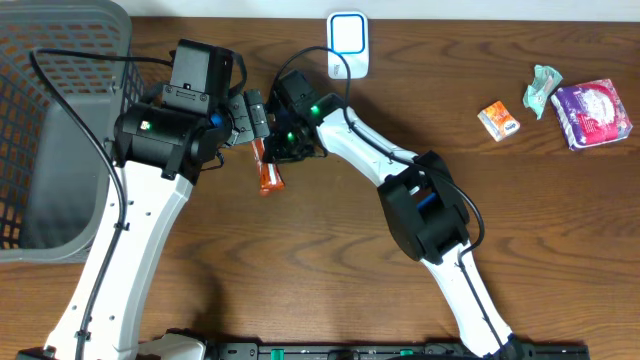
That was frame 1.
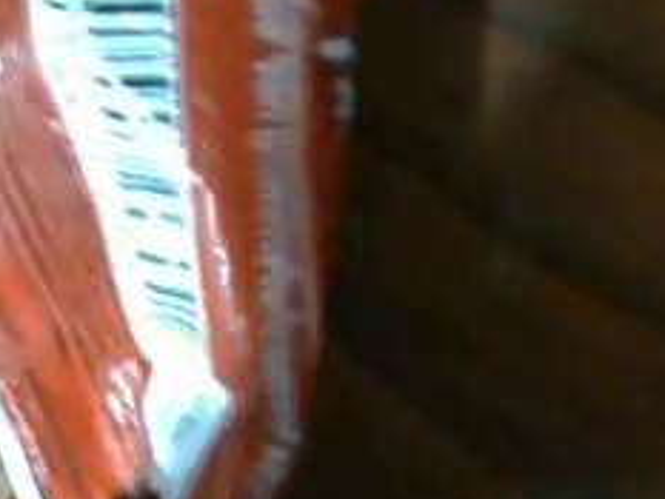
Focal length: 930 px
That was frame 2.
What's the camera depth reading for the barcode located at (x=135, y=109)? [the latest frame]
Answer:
0.069 m
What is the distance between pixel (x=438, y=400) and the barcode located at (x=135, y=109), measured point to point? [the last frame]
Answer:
0.040 m
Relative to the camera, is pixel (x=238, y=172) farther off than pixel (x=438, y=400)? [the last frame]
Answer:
No
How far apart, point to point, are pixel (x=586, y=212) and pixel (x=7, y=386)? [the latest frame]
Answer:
0.054 m
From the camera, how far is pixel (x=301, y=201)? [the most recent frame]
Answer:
0.071 m
